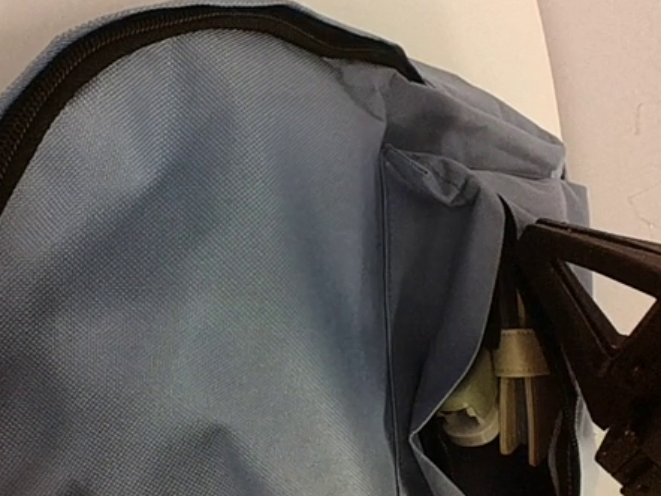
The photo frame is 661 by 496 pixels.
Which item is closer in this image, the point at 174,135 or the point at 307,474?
the point at 174,135

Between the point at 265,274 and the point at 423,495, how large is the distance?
13.3 cm

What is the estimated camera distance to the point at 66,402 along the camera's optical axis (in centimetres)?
12.0

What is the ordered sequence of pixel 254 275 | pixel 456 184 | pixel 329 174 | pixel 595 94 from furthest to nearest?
1. pixel 595 94
2. pixel 456 184
3. pixel 329 174
4. pixel 254 275

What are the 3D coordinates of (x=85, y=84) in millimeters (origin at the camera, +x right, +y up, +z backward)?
(-62, 43, -117)

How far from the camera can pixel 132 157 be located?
0.421 ft

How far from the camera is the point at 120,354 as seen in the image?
0.132 metres

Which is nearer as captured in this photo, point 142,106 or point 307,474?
point 142,106

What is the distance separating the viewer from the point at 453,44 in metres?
0.434

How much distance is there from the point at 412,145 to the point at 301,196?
0.075 m

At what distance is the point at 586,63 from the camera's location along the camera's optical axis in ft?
2.097

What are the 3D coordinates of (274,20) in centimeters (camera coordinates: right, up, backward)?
(-1.7, 7.4, -15.4)

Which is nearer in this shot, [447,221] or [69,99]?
[69,99]

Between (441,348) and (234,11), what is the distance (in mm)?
153

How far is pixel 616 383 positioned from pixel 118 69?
0.603 feet

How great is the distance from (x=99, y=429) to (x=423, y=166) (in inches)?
6.16

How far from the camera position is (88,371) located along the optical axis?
126 mm

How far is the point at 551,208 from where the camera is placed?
10.26 inches

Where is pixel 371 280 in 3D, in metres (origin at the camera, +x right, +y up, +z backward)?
(0.016, -0.013, -0.202)

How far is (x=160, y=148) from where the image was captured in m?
0.133

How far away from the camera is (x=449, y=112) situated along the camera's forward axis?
0.746ft

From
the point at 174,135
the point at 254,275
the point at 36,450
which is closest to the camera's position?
the point at 36,450

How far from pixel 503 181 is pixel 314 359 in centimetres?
12.5
